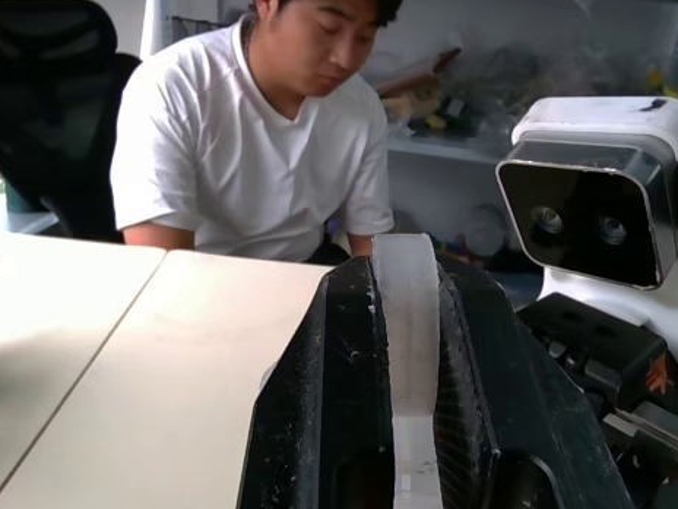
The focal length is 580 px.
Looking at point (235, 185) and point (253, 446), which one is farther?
point (235, 185)

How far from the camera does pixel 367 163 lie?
1010mm

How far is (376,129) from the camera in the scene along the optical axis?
3.264 ft

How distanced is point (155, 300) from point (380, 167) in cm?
57.3

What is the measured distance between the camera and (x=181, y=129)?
825 millimetres

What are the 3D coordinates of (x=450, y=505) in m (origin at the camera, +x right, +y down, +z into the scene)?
(0.014, 0.031, 0.071)

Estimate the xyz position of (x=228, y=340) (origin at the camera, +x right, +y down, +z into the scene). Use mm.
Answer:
(-98, 75, 513)

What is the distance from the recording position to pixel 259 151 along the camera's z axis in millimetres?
898

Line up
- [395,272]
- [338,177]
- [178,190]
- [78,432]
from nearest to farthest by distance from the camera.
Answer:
[395,272]
[78,432]
[178,190]
[338,177]

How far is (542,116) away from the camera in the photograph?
154 mm

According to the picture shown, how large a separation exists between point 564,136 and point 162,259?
55.8 cm

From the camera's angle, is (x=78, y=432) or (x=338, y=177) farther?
(x=338, y=177)

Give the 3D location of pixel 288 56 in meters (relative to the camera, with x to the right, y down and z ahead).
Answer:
(-0.072, -0.283, 0.811)

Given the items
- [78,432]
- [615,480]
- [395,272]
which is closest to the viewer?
[615,480]

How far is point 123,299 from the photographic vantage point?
1.815ft

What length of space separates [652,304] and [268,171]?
0.796 meters

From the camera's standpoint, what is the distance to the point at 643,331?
0.504 feet

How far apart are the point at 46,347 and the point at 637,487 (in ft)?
1.484

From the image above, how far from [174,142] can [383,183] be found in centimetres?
39.1

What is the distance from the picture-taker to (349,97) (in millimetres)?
962

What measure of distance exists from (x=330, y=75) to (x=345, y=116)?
138 mm

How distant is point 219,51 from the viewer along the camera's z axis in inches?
33.34
